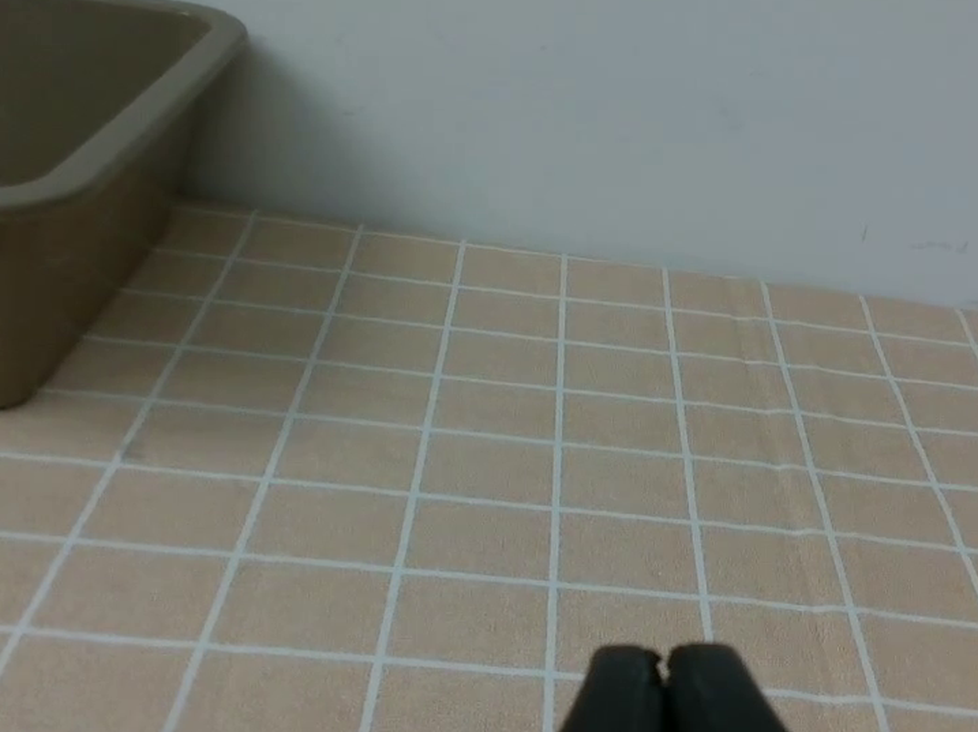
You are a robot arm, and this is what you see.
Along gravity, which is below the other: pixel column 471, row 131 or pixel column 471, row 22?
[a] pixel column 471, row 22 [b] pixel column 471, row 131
[b] pixel column 471, row 131
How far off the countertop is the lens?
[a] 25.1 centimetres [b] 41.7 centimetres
[a] 25.1 centimetres
